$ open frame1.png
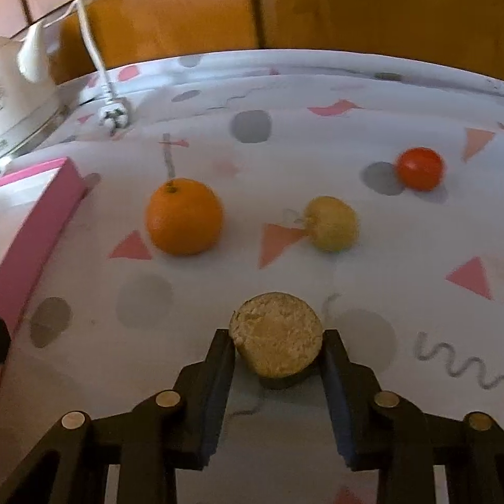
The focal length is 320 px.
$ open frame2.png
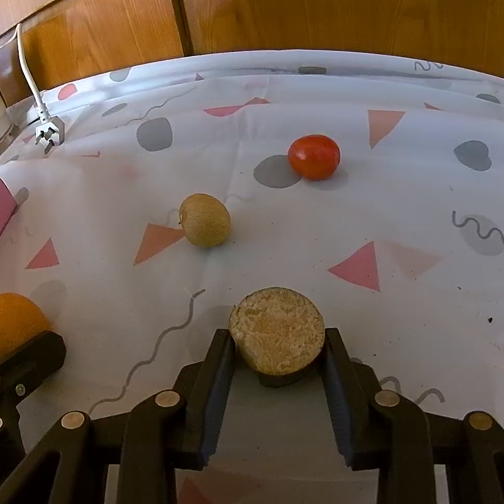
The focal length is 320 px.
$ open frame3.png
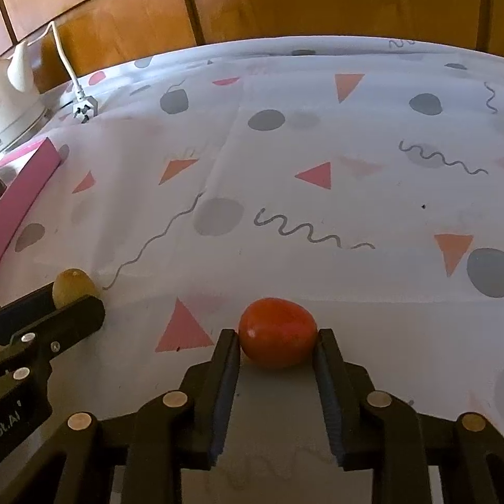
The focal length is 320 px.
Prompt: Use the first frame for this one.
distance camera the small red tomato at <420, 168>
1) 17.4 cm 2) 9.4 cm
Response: 1

